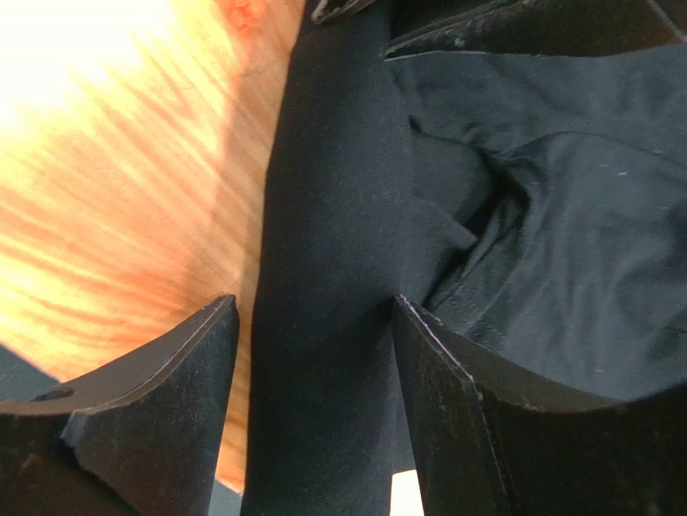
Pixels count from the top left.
How far is the black shirt seen at column 596, row 248 from where the picture was taken? Answer: The z-distance from the camera to the black shirt seen at column 596, row 248 is 10.7 inches.
Point column 630, row 158 farther than point column 39, row 434 by? Answer: Seen from the camera, point column 630, row 158 lies further off than point column 39, row 434 by about 8.8 inches.
What depth does the camera see point column 533, row 405 at? Answer: In camera coordinates, point column 533, row 405 has a depth of 2.6 inches.
How far into the scene is point column 601, row 53, counting from the camera? Answer: The distance from the camera to point column 601, row 53 is 3.6 inches.
How much distance lies between the black shirt seen at column 596, row 248 and point column 419, row 127, point to point? Answer: The distance of the black shirt seen at column 596, row 248 from point column 419, row 127 is about 6.0 inches.
